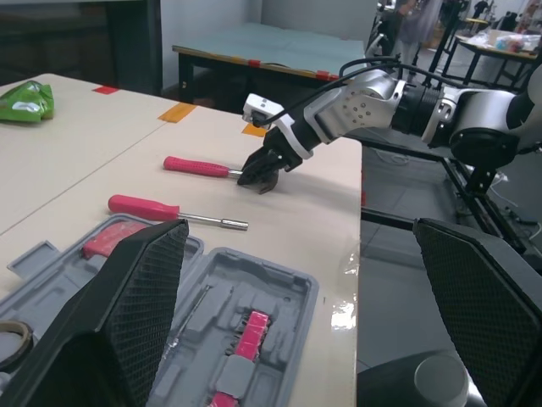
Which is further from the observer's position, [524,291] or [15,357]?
[15,357]

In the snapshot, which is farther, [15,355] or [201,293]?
[201,293]

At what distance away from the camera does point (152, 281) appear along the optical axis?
0.242ft

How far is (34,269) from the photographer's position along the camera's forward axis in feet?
0.972

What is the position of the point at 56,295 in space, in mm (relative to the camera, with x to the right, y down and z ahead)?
(-186, 80, 286)

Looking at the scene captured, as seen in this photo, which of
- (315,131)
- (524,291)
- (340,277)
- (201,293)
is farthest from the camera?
(315,131)

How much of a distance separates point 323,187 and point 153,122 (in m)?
0.364

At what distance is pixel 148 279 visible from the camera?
0.236 feet

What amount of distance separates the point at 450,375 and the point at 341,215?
21.8cm

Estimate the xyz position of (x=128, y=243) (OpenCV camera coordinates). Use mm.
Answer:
(-33, 9, 76)

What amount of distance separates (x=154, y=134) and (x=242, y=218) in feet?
0.947

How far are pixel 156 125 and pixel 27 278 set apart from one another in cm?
40.8

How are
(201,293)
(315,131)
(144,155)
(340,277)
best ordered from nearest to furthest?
1. (201,293)
2. (340,277)
3. (315,131)
4. (144,155)

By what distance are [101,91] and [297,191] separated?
548mm

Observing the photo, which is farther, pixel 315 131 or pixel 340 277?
pixel 315 131

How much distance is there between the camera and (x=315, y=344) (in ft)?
0.940

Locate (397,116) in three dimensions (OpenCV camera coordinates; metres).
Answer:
(0.148, -0.101, 0.390)

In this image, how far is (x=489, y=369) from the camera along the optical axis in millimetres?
67

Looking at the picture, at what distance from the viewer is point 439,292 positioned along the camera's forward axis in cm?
8.9

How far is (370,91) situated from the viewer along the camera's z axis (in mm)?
379

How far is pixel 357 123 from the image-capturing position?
0.414 m

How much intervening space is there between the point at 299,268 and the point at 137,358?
30.6 centimetres

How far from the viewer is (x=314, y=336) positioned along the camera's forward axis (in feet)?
0.964
